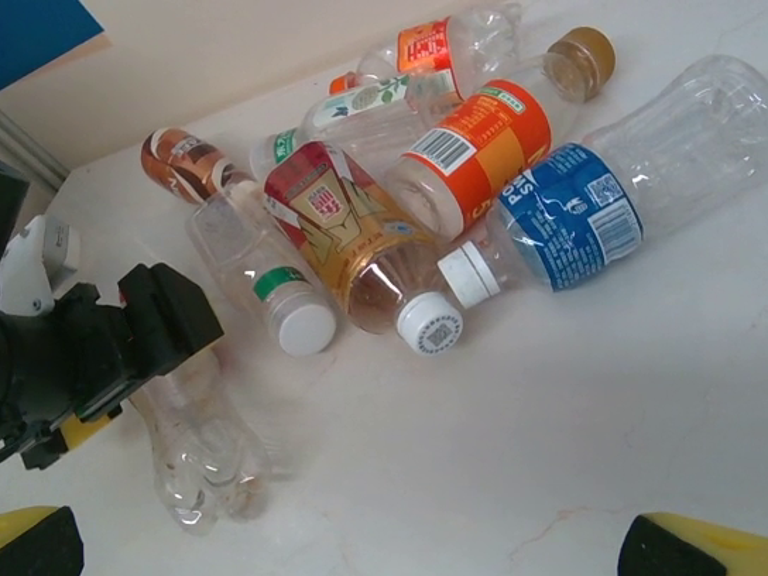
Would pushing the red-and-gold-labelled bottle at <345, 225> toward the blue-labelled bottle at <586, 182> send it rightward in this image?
yes
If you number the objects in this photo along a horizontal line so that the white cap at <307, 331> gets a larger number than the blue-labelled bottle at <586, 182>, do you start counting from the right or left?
right
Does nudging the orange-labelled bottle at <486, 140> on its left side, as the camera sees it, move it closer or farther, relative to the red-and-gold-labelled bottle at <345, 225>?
farther
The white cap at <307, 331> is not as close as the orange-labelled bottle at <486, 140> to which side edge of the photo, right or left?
right
